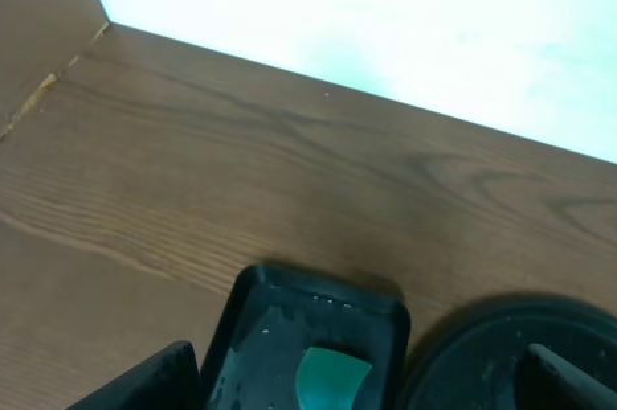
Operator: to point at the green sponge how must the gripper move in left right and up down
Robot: Left by 2.4 cm, down by 26.5 cm.
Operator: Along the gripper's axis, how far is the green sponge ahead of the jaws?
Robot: 25.0 cm.
